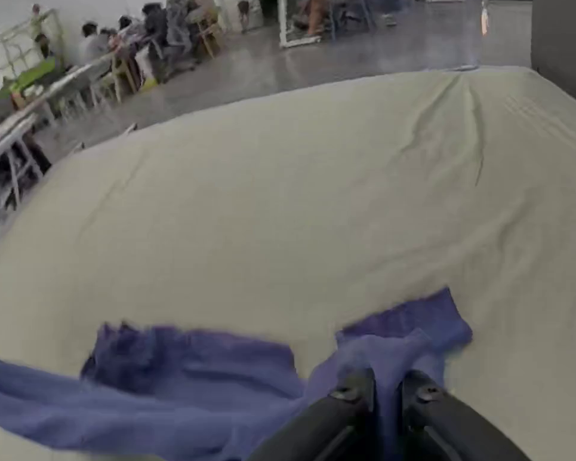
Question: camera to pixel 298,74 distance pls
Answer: approximately 111.6 inches

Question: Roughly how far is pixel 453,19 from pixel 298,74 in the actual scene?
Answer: approximately 109.4 inches

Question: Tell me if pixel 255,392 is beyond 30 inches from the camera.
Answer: nope

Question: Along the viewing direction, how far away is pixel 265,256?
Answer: approximately 20.4 inches

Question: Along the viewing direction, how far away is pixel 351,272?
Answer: approximately 17.6 inches

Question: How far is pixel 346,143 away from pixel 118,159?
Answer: approximately 30.7 inches

